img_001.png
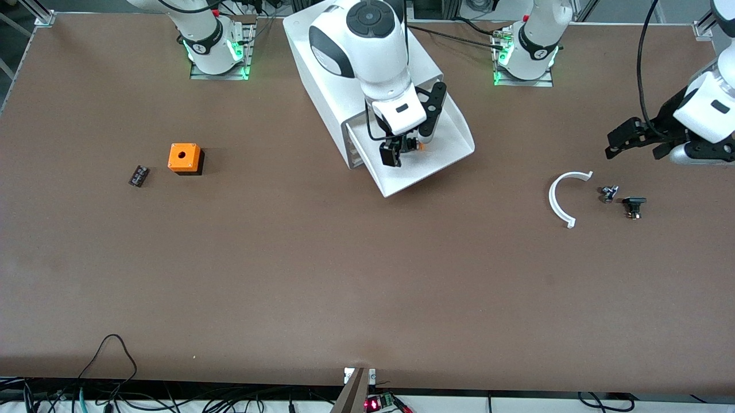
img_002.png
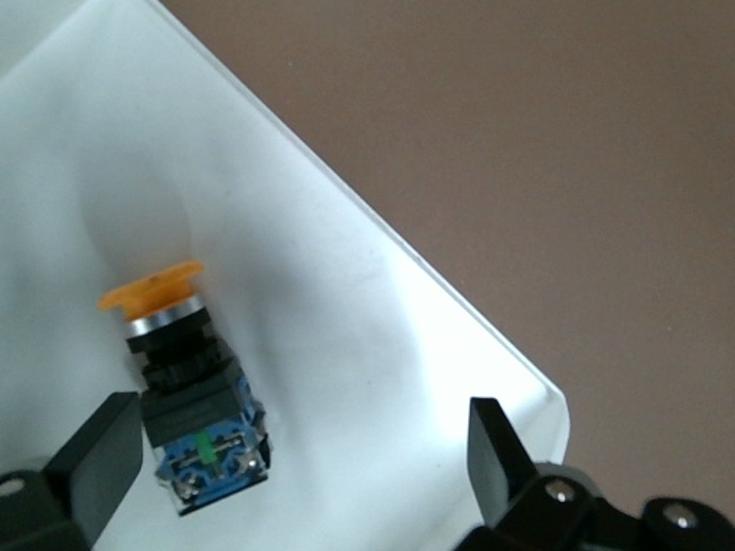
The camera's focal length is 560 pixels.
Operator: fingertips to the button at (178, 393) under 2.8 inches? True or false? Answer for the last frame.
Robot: True
